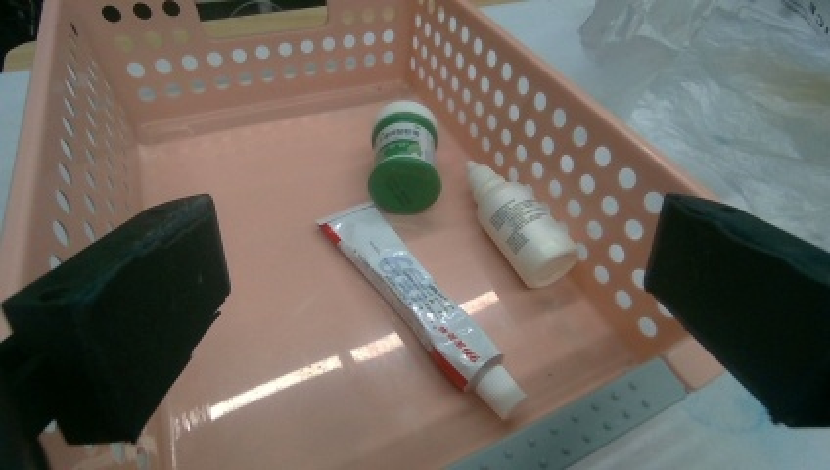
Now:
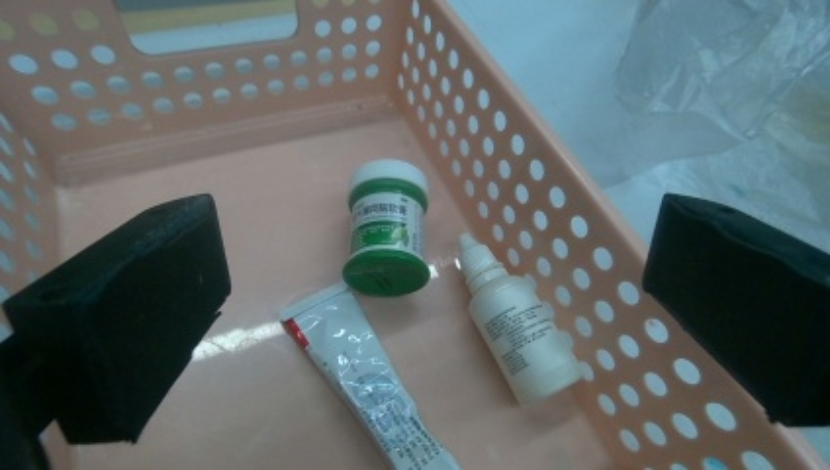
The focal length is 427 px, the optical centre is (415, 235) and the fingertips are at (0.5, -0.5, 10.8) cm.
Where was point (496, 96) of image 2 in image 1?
[502, 52]
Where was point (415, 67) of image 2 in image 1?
[423, 45]
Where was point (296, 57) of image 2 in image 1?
[327, 43]
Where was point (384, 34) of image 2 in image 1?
[397, 23]
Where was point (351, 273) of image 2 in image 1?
[375, 183]
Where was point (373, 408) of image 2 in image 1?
[396, 278]
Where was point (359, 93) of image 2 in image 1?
[378, 76]
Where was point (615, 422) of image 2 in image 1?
[610, 287]
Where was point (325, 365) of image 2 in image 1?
[355, 251]
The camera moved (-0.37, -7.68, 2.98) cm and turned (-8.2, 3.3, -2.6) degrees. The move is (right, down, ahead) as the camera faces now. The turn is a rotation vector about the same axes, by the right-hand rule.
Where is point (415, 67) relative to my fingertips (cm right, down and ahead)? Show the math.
Same point in image 1: (423, 45)
Lens distortion: small
With the camera's turn undone = (423, 45) rotated by (8.2, -3.3, 2.6) degrees = (409, -34)
Parallax in y = -34 - 67 = -101 px
Pixels from centre = -34 - 235 = -269 px
Depth = (focal length × move down - pixels from centre × move ahead) / parallax = (427 × (-7.68) - (-269) × 2.98) / (-101) = (-3279.36 - (-801.62)) / (-101) = -2477.74 / (-101) = 24.5 cm
Right of the camera = (x - centre x) × depth / focal length = (415 - 415) × 24.5 / 427 = 0.0 cm
Down from the camera = (y - centre y) × depth / focal length = (67 - 235) × 24.5 / 427 = -9.6 cm
From the fingertips = (right, down, depth) - fingertips = (0.0, -9.6, 24.5) - (0.5, -0.5, 10.8) = (-0.5, -9.1, 13.7) cm
Is that point where the fingertips would close? no
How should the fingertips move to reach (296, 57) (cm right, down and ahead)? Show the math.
Same point in image 1: (327, 43)
Lens distortion: small
With the camera's turn undone = (327, 43) rotated by (8.2, -3.3, 2.6) degrees = (304, -44)
Parallax in y = -44 - 57 = -101 px
Pixels from centre = -44 - 235 = -279 px
Depth = (focal length × move down - pixels from centre × move ahead) / parallax = (427 × (-7.68) - (-279) × 2.98) / (-101) = (-3279.36 - (-831.42)) / (-101) = -2447.94 / (-101) = 24.2 cm
Right of the camera = (x - centre x) × depth / focal length = (296 - 415) × 24.2 / 427 = -6.7 cm
Down from the camera = (y - centre y) × depth / focal length = (57 - 235) × 24.2 / 427 = -10.1 cm
From the fingertips = (right, down, depth) - fingertips = (-6.7, -10.1, 24.2) - (0.5, -0.5, 10.8) = (-7.2, -9.6, 13.4) cm
Is that point where the fingertips would close? no
